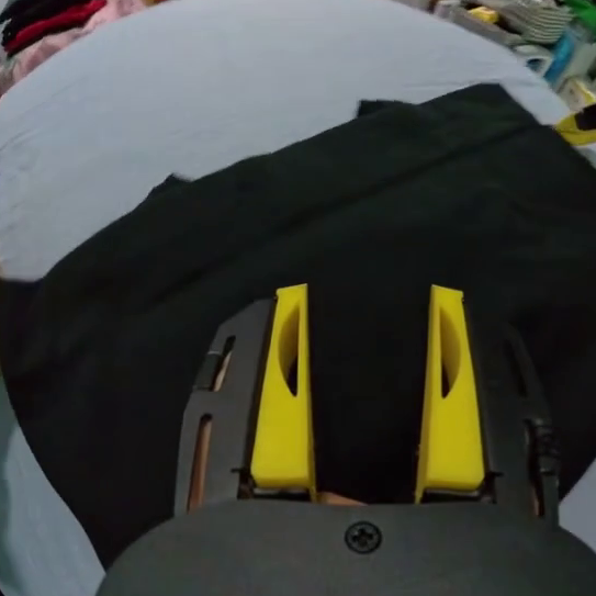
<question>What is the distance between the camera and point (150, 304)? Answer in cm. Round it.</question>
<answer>Depth: 22 cm.</answer>
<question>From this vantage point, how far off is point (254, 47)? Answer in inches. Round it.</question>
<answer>I'd estimate 14 in.</answer>
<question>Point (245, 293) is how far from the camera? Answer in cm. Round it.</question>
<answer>I'd estimate 22 cm.</answer>
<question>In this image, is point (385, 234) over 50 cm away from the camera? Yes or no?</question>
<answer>No</answer>
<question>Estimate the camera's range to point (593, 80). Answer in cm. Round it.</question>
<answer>It's roughly 85 cm from the lens.</answer>
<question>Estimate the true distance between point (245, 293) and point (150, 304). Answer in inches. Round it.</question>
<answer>Roughly 3 in in a straight line.</answer>
